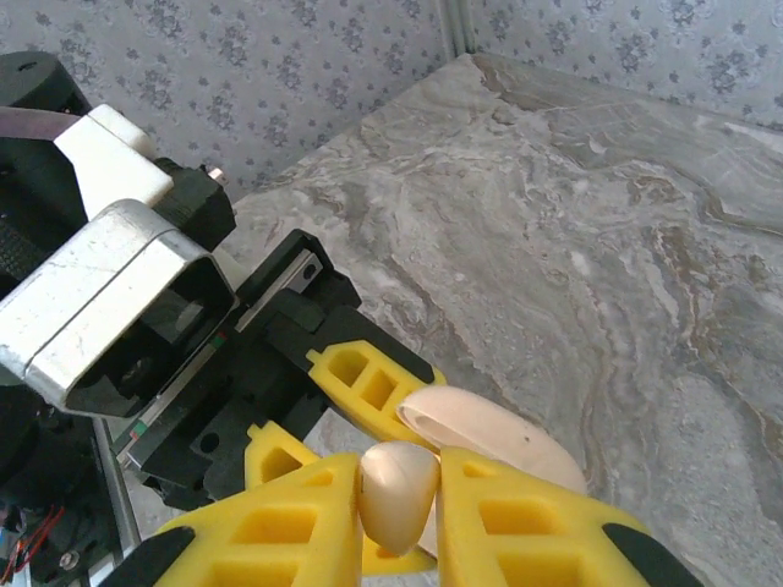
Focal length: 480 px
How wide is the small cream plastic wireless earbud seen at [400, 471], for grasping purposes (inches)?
0.5 inches
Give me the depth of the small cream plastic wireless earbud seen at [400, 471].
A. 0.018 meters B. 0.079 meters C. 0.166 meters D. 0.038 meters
B
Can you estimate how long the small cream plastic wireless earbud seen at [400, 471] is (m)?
0.018 meters
